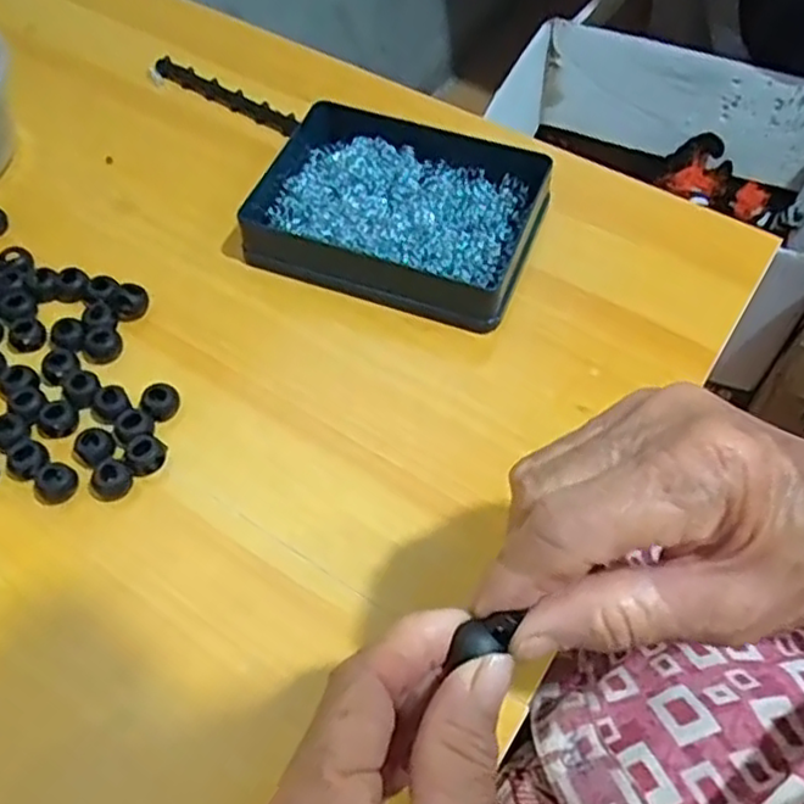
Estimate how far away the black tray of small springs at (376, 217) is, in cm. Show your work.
Edges: (265, 171), (530, 249)
Physical size ≈ 15.3 cm
Size in the image = √((530 − 265)² + (249 − 171)²) = 276 px
Focal length ≈ 770 px
Distance = focal length × physical size ÷ size in the image = 770 × 15.3 ÷ 276 = 42.7 cm
